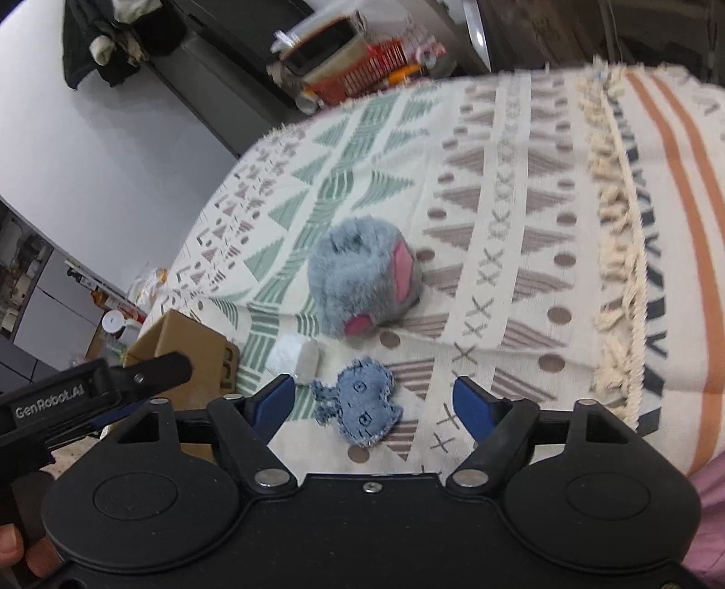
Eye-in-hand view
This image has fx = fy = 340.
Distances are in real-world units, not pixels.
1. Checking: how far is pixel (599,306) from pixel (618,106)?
Around 0.256m, point to point.
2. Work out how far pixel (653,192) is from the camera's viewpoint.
Pixel (653,192) sits about 0.201m away.
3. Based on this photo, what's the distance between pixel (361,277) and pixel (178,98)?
The distance is about 1.717m.
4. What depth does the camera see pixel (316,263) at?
The camera is 0.251m from pixel (316,263).
